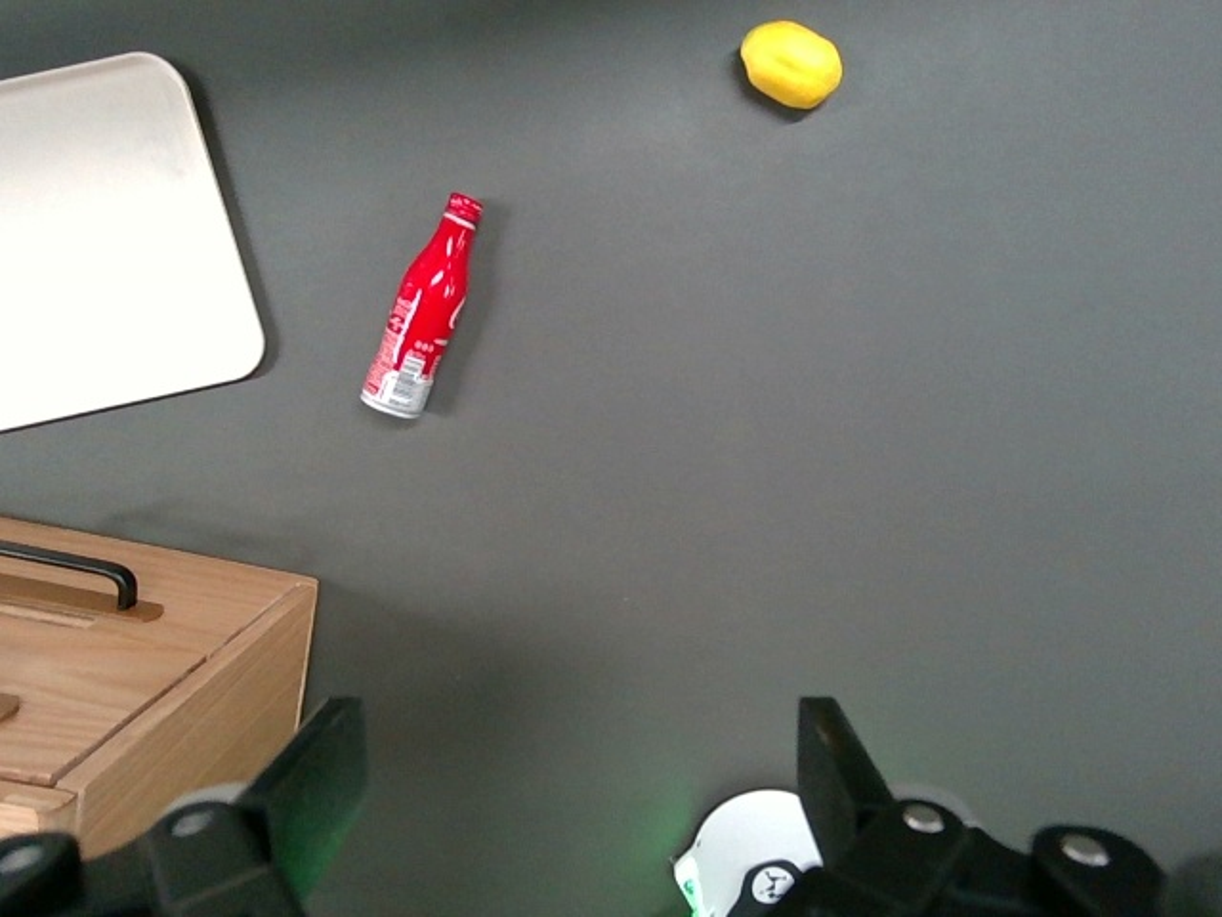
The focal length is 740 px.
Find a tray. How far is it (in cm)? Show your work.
Position in the image: (96, 230)
Endpoints: (66, 68), (136, 401)
Size in the image = sqrt((136 - 66)^2 + (401 - 68)^2) = 340 px
Physical size ≈ 27.1 cm
Distance = focal length * physical size / size in the image = 740 * 27.1 / 340 = 59.0 cm
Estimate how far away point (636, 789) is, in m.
0.726
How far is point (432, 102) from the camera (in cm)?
60.4
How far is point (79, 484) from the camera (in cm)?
65.4
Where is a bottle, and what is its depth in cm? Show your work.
Position in the image: (424, 310)
Endpoints: (387, 413), (468, 196)
Size in the image = sqrt((468 - 387)^2 + (413 - 196)^2) = 232 px
Physical size ≈ 19.1 cm
Distance = focal length * physical size / size in the image = 740 * 19.1 / 232 = 60.9 cm
